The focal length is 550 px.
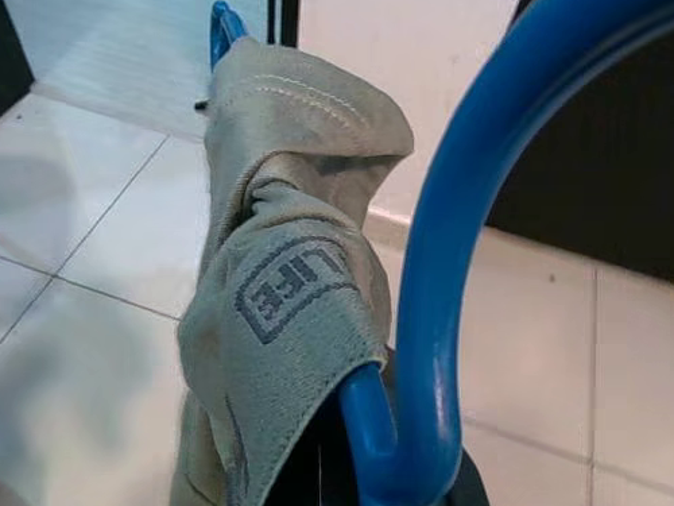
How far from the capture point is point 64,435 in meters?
0.87

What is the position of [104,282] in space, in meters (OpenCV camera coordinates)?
(-0.468, 0.060, 1.081)

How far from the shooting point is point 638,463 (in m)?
0.95

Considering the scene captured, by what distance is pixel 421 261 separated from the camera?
0.203ft

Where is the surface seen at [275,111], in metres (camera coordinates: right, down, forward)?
(-0.019, -0.043, 0.166)

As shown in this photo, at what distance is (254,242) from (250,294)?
0.02 metres

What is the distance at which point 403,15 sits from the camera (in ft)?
2.73

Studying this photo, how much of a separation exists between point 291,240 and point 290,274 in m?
0.01

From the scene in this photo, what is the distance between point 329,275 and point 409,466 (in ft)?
0.13

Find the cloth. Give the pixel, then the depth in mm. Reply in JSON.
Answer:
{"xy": [278, 346], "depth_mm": 85}

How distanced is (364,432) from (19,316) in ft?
3.70

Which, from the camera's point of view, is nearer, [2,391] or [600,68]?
[600,68]

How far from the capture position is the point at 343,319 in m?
0.08

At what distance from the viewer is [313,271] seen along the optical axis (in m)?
0.09

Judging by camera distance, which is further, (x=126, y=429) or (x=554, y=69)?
(x=126, y=429)

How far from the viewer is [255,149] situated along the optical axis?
6.05 inches

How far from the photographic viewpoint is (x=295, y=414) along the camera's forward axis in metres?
0.07
